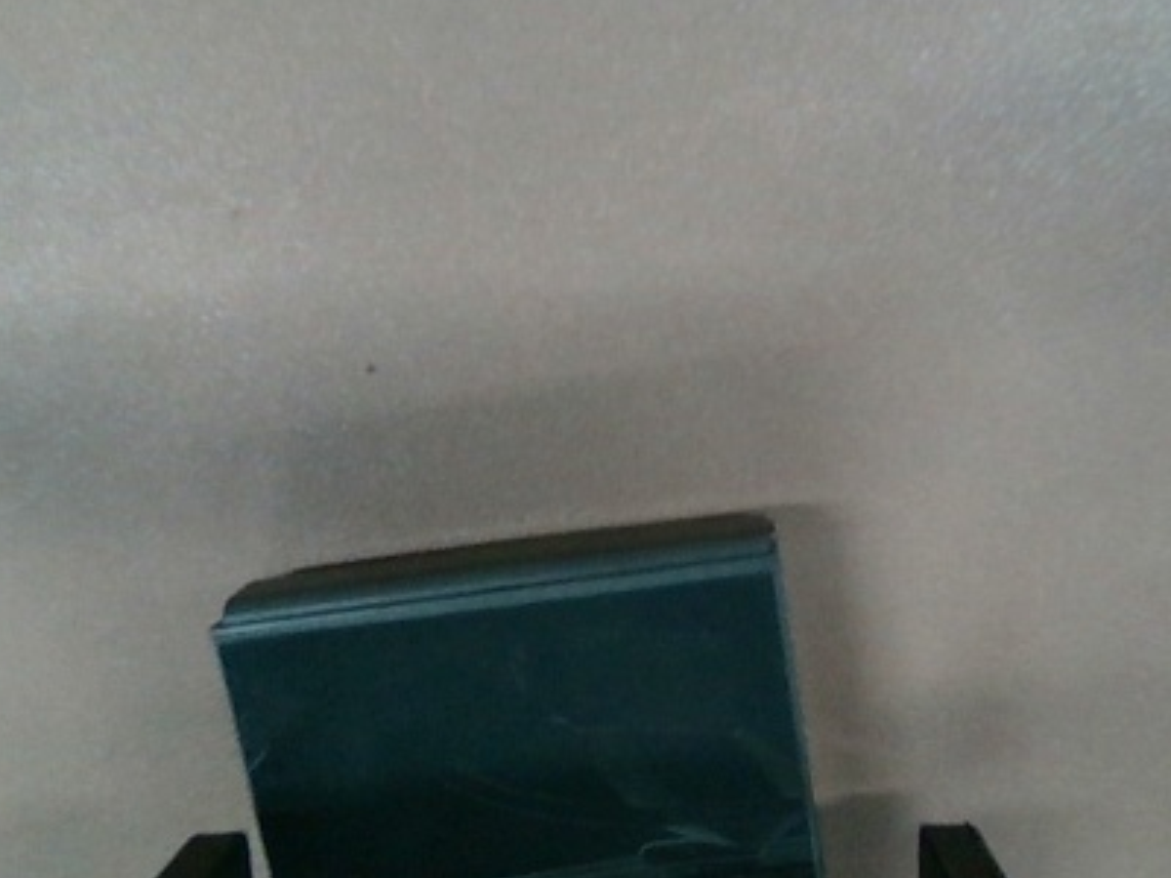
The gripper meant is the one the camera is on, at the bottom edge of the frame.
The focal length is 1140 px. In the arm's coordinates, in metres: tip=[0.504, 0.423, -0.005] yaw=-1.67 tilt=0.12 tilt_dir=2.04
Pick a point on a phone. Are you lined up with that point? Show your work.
Phone: at (534, 829)
Spot straight below the gripper: (587, 850)
Gap right in the picture ~ -0.003 m
Gap up in the picture ~ 0.015 m
Picture right, in the arm's axes = (cos(yaw), sin(yaw)) = (cos(-1.67), sin(-1.67)) = (-0.099, -0.995)
Picture up, in the arm's axes = (-sin(yaw), cos(yaw)) = (0.995, -0.099)
Move = gap right * picture right + gap up * picture up = -0.003 * (-0.099, -0.995) + 0.015 * (0.995, -0.099) = (0.015, 0.002) m
New position = tip + move = (0.504, 0.423) + (0.015, 0.002) = (0.519, 0.425) m
Distance to move = sqrt(0.015**2 + 0.002**2) = 0.015 m
Lined up (within 0.02 m)? 0.015 < 0.02, so yes
